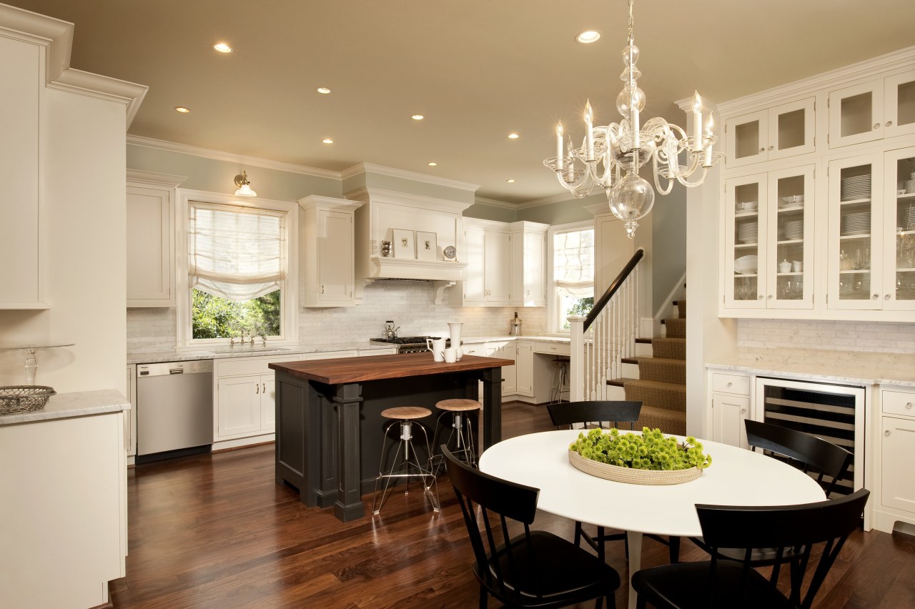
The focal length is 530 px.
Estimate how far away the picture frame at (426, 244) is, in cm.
647.7
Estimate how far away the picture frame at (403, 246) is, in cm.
624.2
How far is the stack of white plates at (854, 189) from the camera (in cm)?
348.2
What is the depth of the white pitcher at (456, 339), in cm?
416.8
